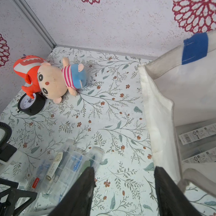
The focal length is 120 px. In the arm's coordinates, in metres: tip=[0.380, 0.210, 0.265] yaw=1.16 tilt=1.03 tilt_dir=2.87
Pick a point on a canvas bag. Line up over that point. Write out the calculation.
Canvas bag: pixel (215, 84)
Where the gripper would land: (148, 182)
Gap right in the picture ≈ 0.164 m
Gap up in the picture ≈ 0.164 m
Picture right, in the arm's axes = (cos(yaw), sin(yaw)) = (cos(1.16), sin(1.16)) = (0.399, 0.917)
Picture up, in the arm's axes = (-sin(yaw), cos(yaw)) = (-0.917, 0.399)
Move = gap right · picture right + gap up · picture up = 0.164 · (0.399, 0.917) + 0.164 · (-0.917, 0.399) = (-0.085, 0.216) m
New position = tip + move = (0.380, 0.210) + (-0.085, 0.216) = (0.295, 0.426) m
Length of the move = √((-0.085)² + 0.216²) = 0.232 m
Lined up before moving (within 0.02 m)? 0.232 ≥ 0.02, so no
